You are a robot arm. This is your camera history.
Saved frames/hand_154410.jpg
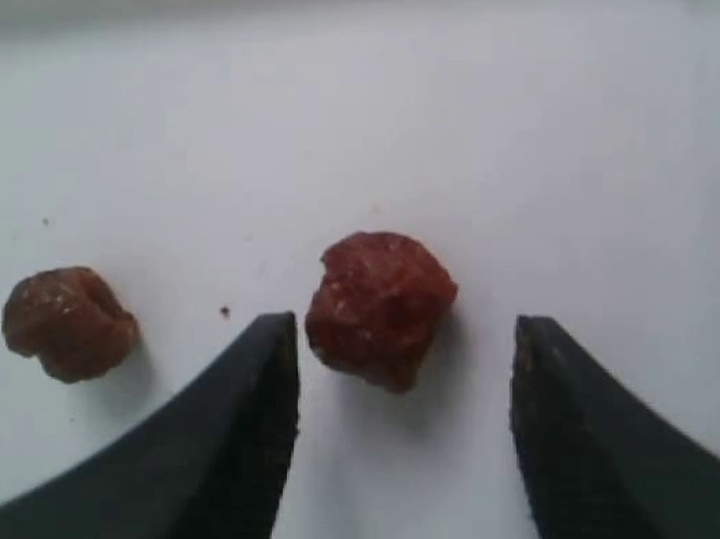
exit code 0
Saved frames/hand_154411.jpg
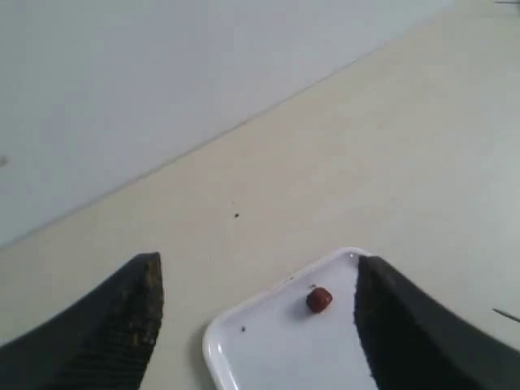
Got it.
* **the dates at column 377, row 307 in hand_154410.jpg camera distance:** 11.8 centimeters
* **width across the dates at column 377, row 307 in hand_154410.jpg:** 2.3 centimeters
